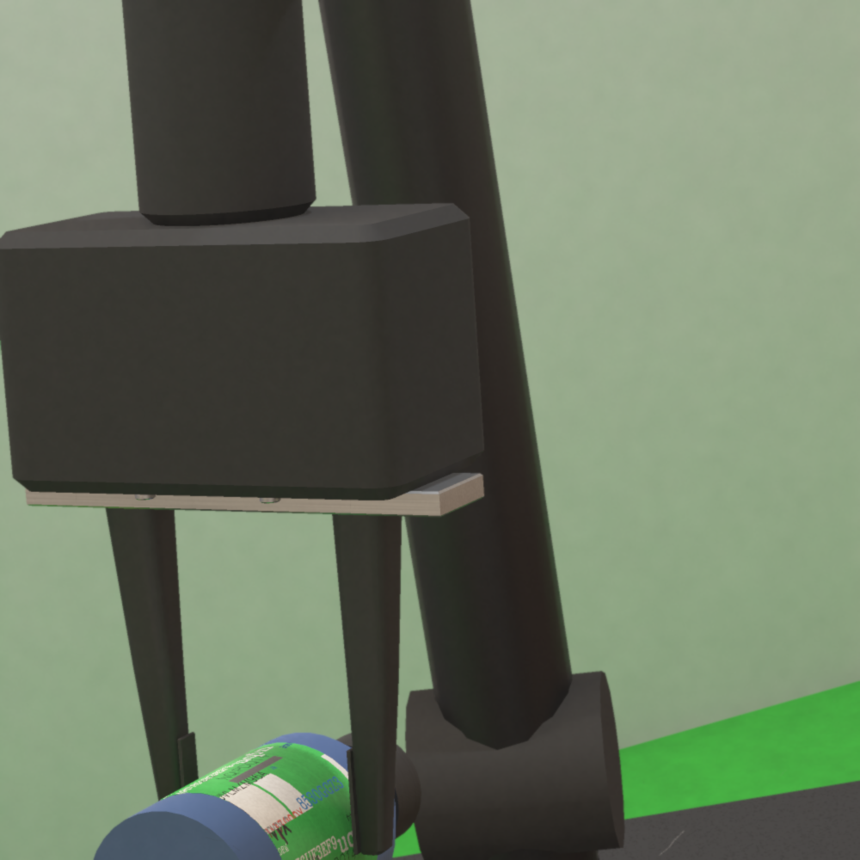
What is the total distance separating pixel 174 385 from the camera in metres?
0.687

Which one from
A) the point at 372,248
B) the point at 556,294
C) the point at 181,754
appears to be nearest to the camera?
the point at 372,248

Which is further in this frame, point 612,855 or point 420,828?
point 612,855

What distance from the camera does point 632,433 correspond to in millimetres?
3319

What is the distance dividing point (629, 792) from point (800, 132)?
29.82 inches

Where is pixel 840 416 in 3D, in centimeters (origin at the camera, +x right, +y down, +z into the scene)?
(47.1, -1.5, 339.9)

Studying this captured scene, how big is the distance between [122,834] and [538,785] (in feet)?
1.706

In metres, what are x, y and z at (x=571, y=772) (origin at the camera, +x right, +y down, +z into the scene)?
(0.057, 0.138, 1.190)

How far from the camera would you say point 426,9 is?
1105mm

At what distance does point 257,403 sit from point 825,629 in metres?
2.838

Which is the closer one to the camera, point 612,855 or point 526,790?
point 526,790

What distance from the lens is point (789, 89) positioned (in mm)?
3279

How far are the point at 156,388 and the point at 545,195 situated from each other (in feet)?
8.352

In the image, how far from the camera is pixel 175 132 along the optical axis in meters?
0.682

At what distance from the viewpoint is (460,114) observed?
3.677ft

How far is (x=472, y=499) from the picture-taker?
69.4 centimetres

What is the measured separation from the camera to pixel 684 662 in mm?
3412
